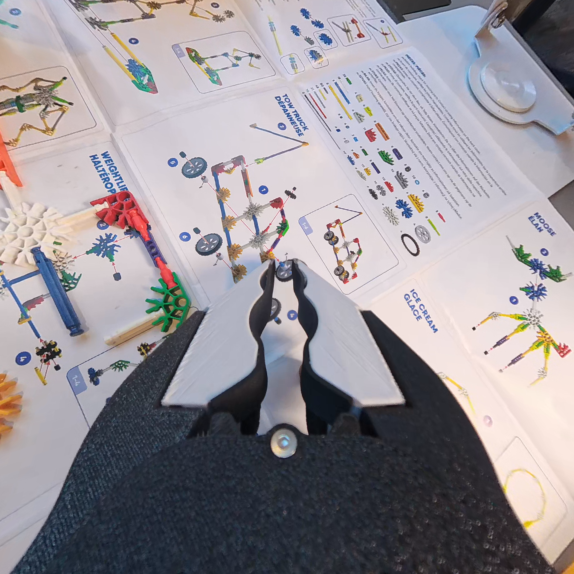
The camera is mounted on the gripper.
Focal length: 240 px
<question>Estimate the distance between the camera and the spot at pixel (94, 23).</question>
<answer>0.18 m</answer>
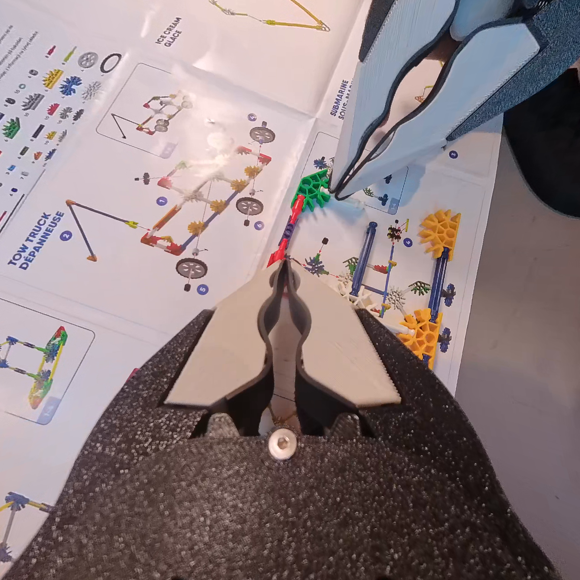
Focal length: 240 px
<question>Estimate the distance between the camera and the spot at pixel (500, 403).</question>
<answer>0.15 m</answer>
